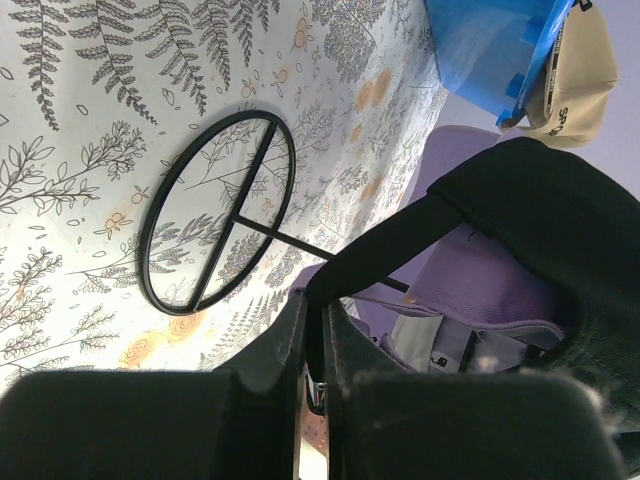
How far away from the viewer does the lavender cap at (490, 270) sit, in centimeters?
16.2

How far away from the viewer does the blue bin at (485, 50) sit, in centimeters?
38.9

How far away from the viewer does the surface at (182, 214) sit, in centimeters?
21.5

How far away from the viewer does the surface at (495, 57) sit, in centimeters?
38.7

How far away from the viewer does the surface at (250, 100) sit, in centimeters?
22.0

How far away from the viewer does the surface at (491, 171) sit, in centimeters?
16.6

